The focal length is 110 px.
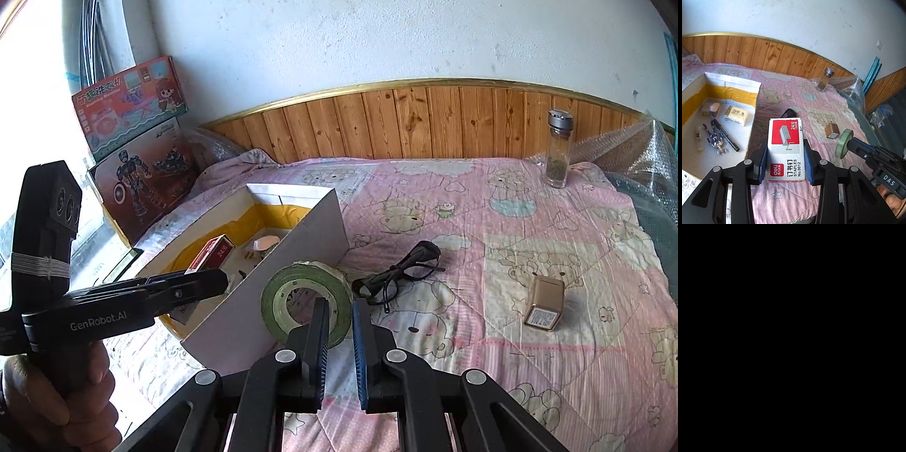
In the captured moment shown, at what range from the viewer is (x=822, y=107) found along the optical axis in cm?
58.0

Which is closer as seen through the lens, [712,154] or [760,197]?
[760,197]

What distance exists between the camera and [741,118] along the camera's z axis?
31.4 cm

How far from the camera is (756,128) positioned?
0.336 meters

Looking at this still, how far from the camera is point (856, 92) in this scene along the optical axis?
793 mm

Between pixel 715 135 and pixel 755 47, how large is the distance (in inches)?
23.73

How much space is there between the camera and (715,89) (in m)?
0.312

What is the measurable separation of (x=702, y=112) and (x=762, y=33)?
581 millimetres

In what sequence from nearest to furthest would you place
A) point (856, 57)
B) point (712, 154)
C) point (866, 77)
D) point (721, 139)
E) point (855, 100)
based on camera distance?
point (712, 154), point (721, 139), point (856, 57), point (866, 77), point (855, 100)

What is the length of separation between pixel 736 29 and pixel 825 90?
0.782 meters

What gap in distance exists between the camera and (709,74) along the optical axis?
263 millimetres

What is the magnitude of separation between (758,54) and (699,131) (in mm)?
595

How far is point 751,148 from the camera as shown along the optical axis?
27.8cm

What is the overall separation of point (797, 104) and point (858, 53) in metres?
0.611

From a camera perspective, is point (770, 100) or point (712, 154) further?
point (770, 100)

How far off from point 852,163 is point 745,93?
1.676 ft

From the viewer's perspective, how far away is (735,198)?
0.039 m

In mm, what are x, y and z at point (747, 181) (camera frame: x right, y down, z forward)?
(-31, 49, 58)

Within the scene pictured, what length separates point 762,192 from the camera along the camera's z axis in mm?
200

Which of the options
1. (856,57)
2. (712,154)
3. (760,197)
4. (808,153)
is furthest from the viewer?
(856,57)

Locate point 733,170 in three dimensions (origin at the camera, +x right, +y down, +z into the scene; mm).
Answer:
(-49, 48, 67)

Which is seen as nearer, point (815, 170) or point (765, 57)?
point (815, 170)

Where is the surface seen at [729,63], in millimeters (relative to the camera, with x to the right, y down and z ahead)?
(-471, -375, 632)
